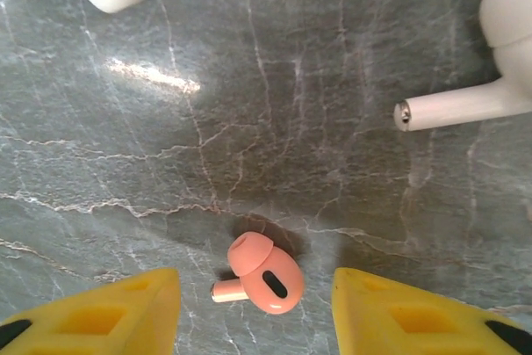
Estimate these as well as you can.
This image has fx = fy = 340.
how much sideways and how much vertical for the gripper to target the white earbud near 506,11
Right: 3.7 centimeters, up: 6.9 centimeters
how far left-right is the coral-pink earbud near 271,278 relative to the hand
Right: 0.4 centimeters
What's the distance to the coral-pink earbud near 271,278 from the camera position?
8.8 centimeters
